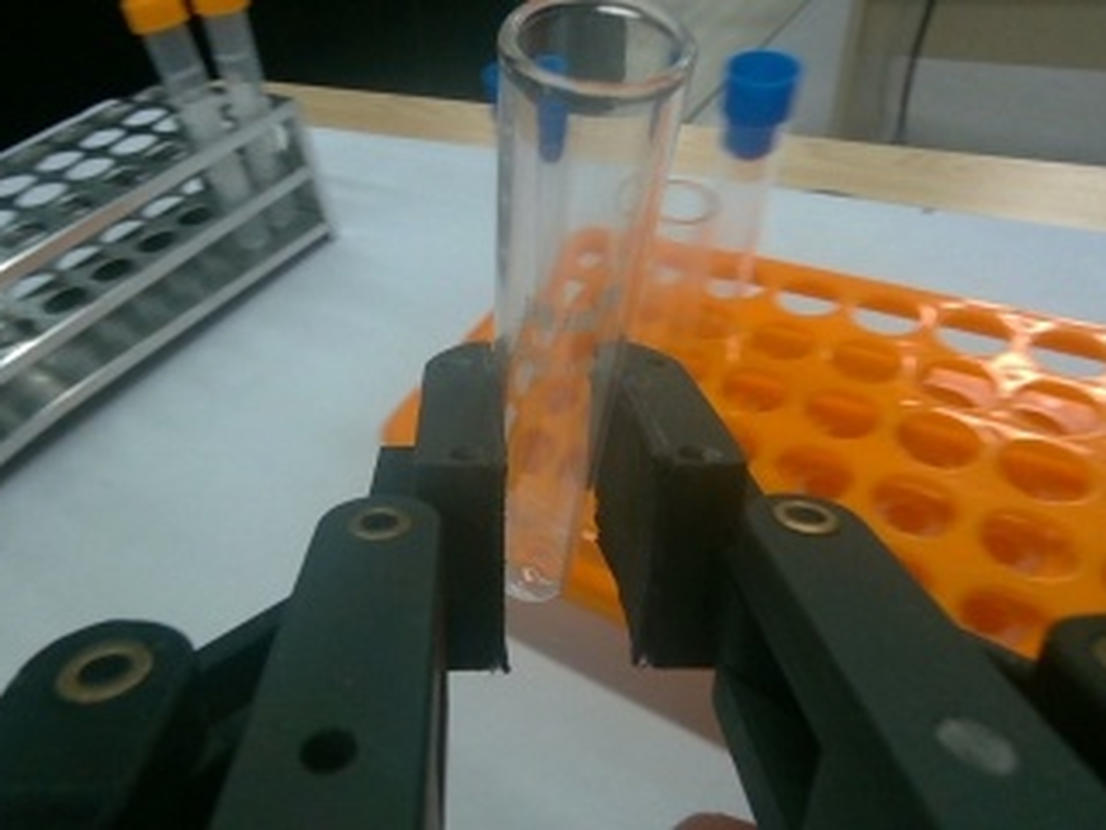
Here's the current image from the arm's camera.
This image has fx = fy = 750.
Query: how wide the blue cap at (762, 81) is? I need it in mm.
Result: My estimate is 14 mm.
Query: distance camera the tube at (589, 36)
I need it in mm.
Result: Depth: 68 mm.
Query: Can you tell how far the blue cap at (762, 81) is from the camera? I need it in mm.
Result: 164 mm from the camera.
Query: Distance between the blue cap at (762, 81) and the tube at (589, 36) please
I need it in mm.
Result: They're about 115 mm apart.
